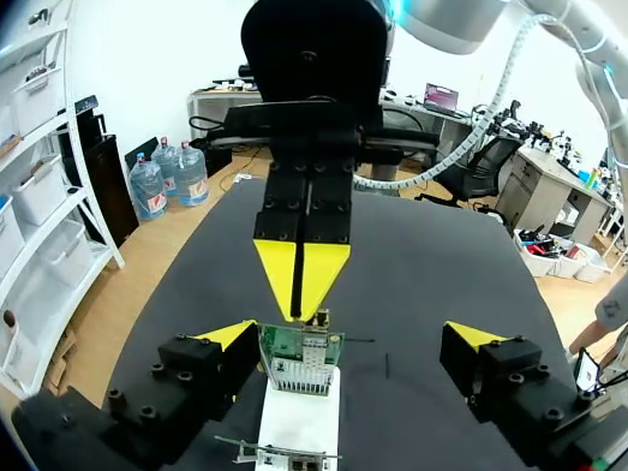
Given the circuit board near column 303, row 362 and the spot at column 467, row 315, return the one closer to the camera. circuit board near column 303, row 362
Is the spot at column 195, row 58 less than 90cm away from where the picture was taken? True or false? false
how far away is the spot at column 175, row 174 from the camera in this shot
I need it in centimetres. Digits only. 170.9
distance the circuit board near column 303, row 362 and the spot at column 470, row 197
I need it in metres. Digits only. 1.675
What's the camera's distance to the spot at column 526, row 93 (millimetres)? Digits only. 1778
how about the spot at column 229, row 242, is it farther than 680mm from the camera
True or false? false
